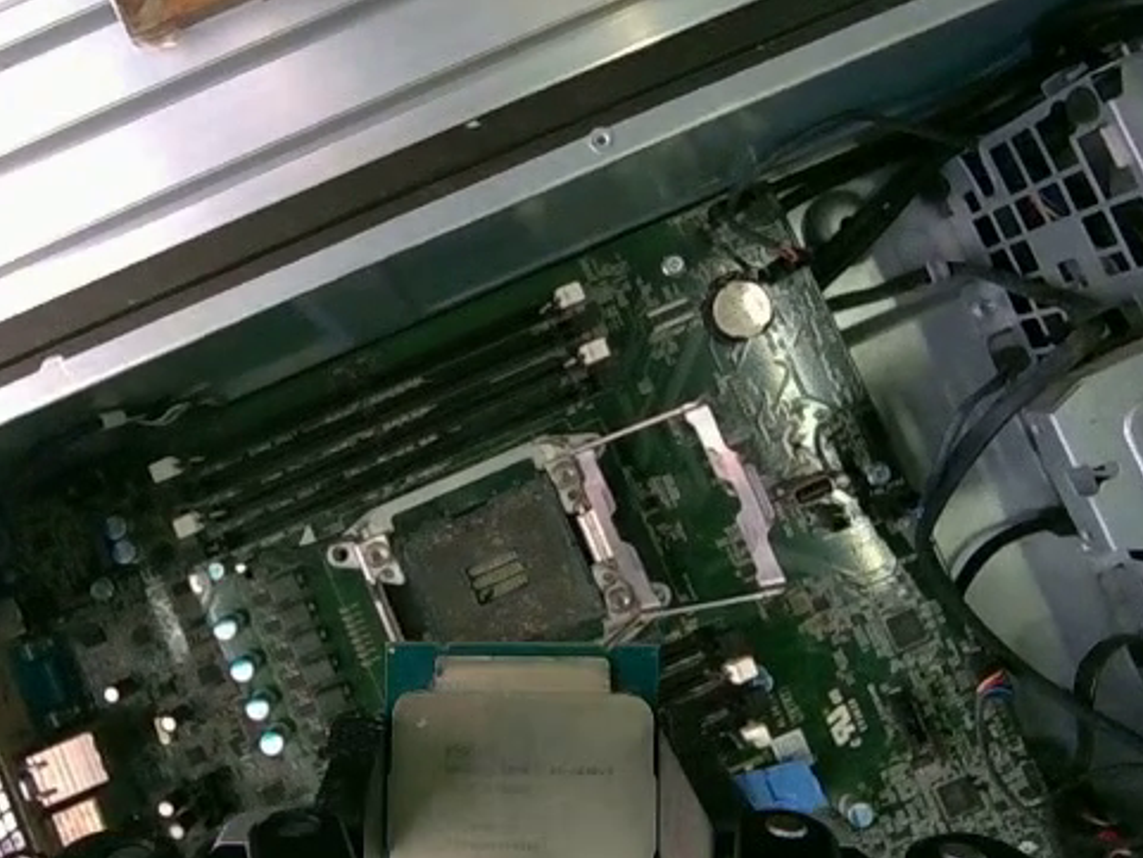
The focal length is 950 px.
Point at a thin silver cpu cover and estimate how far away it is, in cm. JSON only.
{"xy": [521, 792], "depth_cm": 15.1}
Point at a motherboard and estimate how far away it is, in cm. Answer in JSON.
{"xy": [626, 448], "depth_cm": 32.7}
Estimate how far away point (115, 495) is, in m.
0.328
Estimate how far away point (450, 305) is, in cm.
32.9
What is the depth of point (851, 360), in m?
0.329
